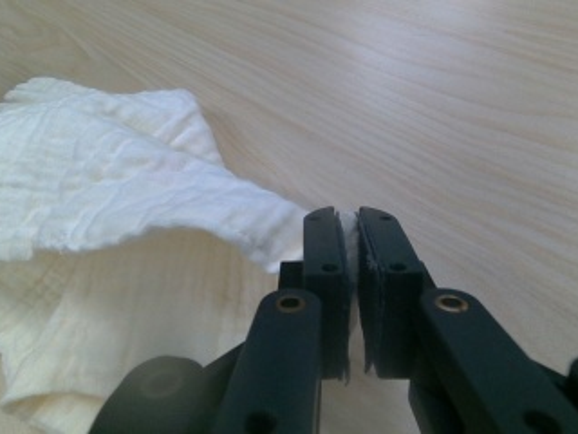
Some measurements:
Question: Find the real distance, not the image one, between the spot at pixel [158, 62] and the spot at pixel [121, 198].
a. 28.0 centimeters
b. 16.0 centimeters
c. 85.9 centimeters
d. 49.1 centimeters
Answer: b

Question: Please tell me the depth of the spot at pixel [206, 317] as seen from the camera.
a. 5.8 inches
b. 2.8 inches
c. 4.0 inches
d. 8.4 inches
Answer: a

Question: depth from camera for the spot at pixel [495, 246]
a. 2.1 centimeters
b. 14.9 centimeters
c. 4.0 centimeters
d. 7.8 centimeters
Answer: b

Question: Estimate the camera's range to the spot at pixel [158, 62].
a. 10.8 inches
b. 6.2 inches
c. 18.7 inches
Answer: a

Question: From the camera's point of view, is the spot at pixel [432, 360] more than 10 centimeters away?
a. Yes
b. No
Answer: b

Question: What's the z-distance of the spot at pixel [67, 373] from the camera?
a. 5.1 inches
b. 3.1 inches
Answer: a

